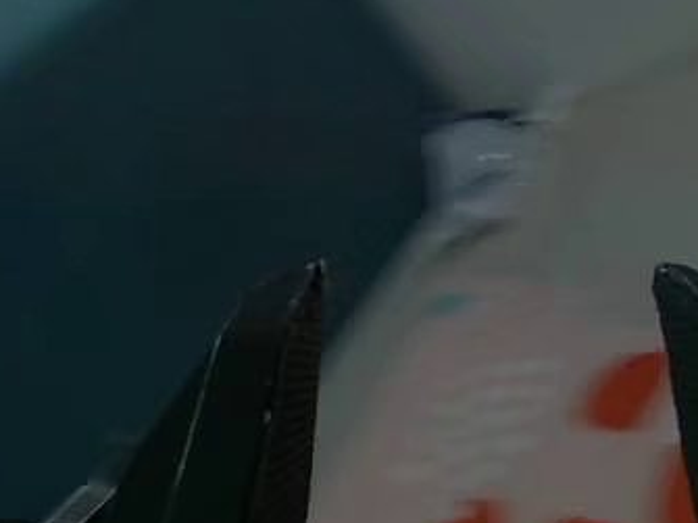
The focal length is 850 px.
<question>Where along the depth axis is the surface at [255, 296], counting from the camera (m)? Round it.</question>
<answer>0.10 m.</answer>
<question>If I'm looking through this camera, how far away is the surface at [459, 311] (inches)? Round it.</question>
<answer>It's roughly 28 in from the lens.</answer>
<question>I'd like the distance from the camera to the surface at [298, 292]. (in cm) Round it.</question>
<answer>10 cm or so.</answer>
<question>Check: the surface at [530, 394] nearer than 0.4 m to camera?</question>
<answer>no</answer>
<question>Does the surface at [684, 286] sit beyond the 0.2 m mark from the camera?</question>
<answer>no</answer>
